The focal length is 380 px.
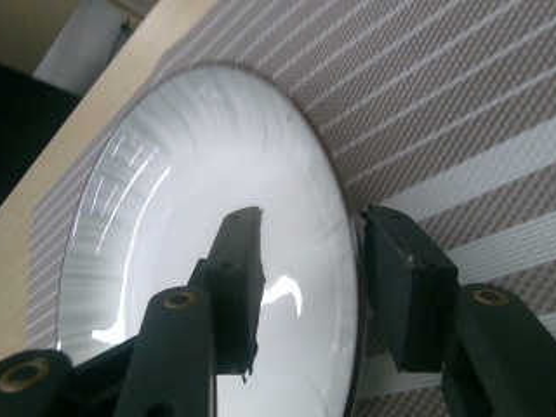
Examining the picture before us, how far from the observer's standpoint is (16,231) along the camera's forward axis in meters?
0.383

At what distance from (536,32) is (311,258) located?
92mm

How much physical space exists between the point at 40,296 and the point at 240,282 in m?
0.310

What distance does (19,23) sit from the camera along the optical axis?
1.393 metres

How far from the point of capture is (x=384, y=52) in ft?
0.446

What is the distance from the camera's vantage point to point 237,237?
0.286 feet

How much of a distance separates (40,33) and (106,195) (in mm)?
1642

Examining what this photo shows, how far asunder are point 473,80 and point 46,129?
1.490 metres

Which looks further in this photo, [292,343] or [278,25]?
[278,25]

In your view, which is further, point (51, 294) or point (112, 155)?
point (51, 294)

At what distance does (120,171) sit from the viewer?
0.204 metres

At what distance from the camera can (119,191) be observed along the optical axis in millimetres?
206

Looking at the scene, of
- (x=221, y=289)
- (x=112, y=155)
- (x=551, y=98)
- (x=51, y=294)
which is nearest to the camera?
(x=221, y=289)

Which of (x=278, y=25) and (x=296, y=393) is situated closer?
(x=296, y=393)

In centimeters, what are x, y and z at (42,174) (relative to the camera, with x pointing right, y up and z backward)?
(-22.8, 3.3, -36.4)

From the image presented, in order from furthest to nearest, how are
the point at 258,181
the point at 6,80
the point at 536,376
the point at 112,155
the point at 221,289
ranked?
the point at 6,80 → the point at 112,155 → the point at 258,181 → the point at 221,289 → the point at 536,376

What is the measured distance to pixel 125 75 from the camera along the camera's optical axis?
10.88 inches

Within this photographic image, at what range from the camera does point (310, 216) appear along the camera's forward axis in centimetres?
12.9

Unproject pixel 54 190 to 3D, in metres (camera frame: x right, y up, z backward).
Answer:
(-0.199, 0.016, -0.334)

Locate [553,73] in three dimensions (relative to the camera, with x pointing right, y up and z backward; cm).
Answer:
(7.4, 3.6, -10.0)

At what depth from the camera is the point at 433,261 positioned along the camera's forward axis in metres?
0.071

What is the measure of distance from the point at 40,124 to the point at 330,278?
57.95 inches

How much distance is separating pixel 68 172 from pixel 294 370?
28.3cm
